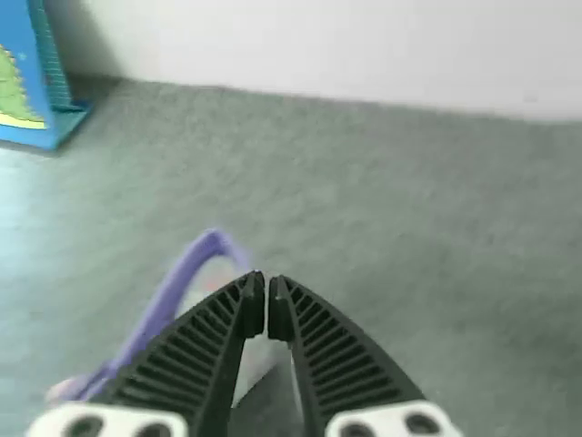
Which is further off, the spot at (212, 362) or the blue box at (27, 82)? blue box at (27, 82)
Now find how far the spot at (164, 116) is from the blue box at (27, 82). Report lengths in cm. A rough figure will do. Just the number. 16
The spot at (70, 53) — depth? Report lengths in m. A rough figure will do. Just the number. 0.55
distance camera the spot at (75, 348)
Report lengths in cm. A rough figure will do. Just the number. 37
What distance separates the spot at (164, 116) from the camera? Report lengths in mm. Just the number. 530
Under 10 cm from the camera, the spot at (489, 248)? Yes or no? No
